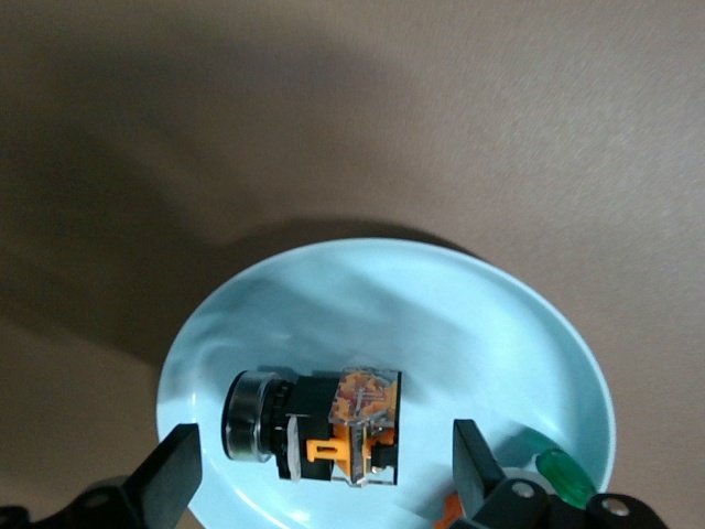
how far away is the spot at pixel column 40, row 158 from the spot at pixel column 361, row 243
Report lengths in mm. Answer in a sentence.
I'd say 130 mm.
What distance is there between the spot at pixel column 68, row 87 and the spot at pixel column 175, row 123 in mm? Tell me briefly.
Roughly 41 mm.
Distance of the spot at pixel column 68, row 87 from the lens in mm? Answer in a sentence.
I'd estimate 153 mm.
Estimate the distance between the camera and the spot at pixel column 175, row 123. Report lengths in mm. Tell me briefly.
153 mm or so.
